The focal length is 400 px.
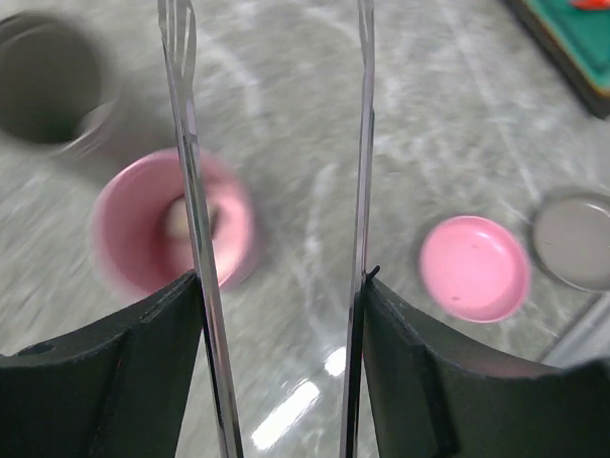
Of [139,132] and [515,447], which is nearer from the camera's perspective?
[515,447]

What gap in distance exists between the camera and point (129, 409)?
0.272ft

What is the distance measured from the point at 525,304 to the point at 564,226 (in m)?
0.097

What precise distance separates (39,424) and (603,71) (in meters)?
0.597

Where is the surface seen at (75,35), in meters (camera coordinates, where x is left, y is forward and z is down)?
(0.172, 0.290, -0.144)

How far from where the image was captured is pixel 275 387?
40.6cm

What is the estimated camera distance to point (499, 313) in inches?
15.75

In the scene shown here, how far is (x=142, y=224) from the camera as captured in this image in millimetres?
345

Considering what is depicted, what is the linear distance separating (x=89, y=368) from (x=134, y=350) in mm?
18

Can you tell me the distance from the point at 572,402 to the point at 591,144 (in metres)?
0.536

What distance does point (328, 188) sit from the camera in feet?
1.421

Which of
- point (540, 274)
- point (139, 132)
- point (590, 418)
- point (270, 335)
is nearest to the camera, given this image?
point (590, 418)

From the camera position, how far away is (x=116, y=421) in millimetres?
77

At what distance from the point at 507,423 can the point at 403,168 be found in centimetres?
41.2

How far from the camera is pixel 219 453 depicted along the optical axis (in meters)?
0.395

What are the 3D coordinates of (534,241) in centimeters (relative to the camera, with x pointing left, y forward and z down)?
(-25.0, 43.1, 1.4)

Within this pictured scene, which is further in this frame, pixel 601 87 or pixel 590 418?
pixel 601 87

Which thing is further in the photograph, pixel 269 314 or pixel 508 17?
pixel 508 17

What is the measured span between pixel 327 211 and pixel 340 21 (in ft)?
0.729

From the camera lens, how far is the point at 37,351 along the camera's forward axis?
2.90 inches

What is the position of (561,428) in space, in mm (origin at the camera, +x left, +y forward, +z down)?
(-26, 40, 20)

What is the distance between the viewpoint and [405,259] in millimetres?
431

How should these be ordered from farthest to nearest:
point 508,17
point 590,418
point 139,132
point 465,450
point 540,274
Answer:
1. point 508,17
2. point 540,274
3. point 139,132
4. point 465,450
5. point 590,418
